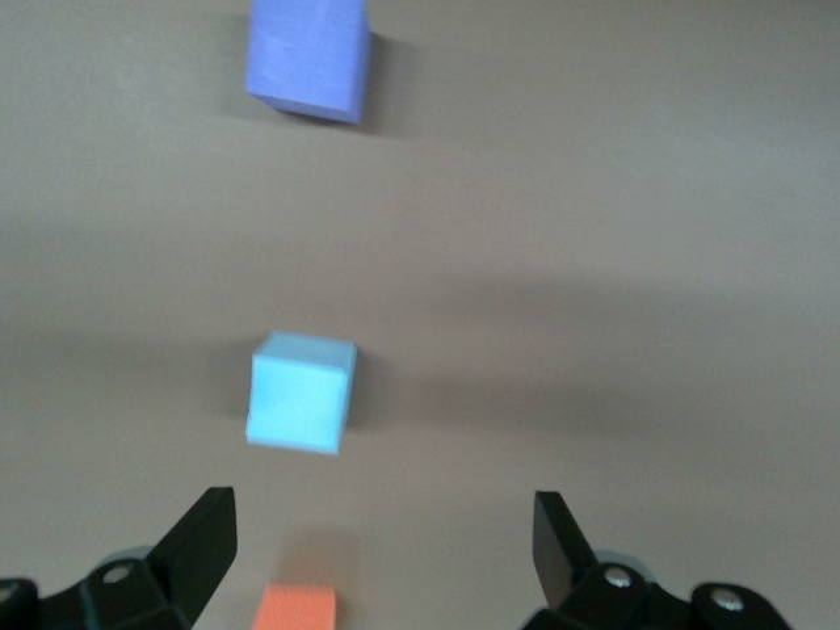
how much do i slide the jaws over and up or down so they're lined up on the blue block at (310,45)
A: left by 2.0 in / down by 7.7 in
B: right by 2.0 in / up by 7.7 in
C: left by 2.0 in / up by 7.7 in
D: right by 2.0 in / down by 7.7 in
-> C: left by 2.0 in / up by 7.7 in
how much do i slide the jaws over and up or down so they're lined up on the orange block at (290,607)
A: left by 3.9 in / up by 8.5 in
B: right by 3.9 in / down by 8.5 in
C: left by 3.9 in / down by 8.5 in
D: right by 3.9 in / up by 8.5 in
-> C: left by 3.9 in / down by 8.5 in
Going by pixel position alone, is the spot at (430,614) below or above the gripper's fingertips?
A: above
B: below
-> B: below
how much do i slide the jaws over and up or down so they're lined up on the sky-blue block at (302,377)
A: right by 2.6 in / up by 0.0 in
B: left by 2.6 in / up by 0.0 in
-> B: left by 2.6 in / up by 0.0 in
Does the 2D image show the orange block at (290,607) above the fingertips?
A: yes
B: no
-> B: no
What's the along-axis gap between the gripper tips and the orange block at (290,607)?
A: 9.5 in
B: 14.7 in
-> A: 9.5 in
